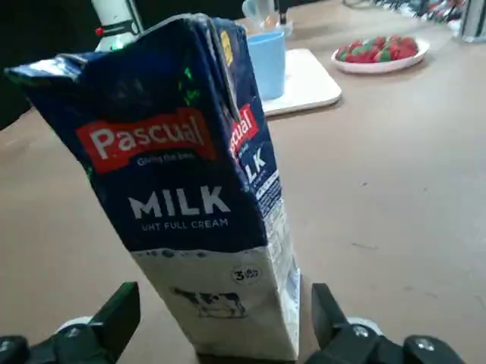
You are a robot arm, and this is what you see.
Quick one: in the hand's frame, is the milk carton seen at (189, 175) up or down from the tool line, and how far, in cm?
I'd say 6.2 centimeters up.

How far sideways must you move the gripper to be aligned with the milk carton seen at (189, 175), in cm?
For the milk carton seen at (189, 175): 1.2 centimeters to the left.

